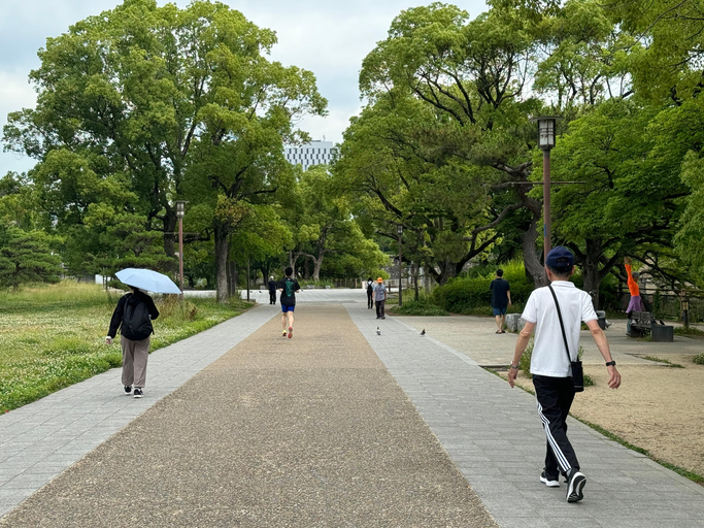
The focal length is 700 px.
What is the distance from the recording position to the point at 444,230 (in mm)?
31223

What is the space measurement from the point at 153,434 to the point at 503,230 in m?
25.1

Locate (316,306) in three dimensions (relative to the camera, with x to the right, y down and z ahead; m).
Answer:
(-1.87, 2.28, 37.10)

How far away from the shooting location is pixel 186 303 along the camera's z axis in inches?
964

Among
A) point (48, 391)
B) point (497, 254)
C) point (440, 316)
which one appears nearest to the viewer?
point (48, 391)

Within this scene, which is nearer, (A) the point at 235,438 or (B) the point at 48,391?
(A) the point at 235,438

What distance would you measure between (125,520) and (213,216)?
98.6 feet

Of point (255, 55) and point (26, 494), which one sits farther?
point (255, 55)

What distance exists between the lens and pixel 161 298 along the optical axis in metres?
25.1

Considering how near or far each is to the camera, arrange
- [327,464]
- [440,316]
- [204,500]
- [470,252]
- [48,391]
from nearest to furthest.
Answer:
[204,500], [327,464], [48,391], [440,316], [470,252]

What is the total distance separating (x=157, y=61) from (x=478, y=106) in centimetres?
1524

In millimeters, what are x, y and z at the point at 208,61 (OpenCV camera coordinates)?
(-7098, -10034, 34343)

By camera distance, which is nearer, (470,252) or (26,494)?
(26,494)

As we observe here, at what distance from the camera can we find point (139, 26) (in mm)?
33503

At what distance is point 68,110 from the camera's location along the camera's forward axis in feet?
108

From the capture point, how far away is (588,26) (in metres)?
24.6

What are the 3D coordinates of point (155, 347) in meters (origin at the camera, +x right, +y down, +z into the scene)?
(-4.21, 1.77, 14.81)

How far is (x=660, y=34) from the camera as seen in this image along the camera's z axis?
8.64 metres

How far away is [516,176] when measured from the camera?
24769mm

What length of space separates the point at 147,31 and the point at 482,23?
54.7 feet

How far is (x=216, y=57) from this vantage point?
33759mm

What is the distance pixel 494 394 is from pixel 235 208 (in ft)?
83.5

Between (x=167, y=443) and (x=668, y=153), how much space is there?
13823mm
